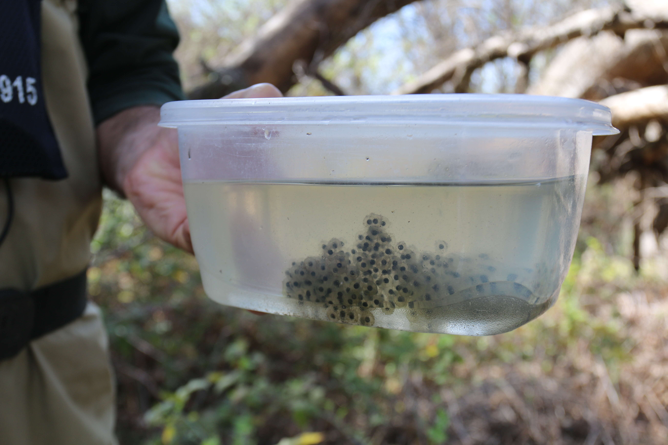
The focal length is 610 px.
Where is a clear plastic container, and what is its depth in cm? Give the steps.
Location: (387, 204)
Opposite edges: (187, 201), (581, 207)
Apparent size = sqrt((581 - 187)**2 + (207 - 201)**2) = 394 px
True size ~ 18.8 cm
Distance from the camera = focal length * true size / apparent size = 610 * 18.8 / 394 = 29.1 cm
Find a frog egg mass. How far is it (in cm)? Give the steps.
Location: (397, 281)
Opposite edges: (285, 275), (546, 271)
Apparent size = sqrt((546 - 285)**2 + (275 - 271)**2) = 261 px
True size ~ 12.6 cm
Distance from the camera = focal length * true size / apparent size = 610 * 12.6 / 261 = 29.4 cm
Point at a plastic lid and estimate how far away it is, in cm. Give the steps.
Location: (400, 111)
Opposite edges: (163, 111), (610, 114)
Apparent size = sqrt((610 - 163)**2 + (114 - 111)**2) = 447 px
True size ~ 20.2 cm
Distance from the camera = focal length * true size / apparent size = 610 * 20.2 / 447 = 27.6 cm
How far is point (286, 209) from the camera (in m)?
0.305
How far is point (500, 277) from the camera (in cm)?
28.6
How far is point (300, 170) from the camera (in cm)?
29.3
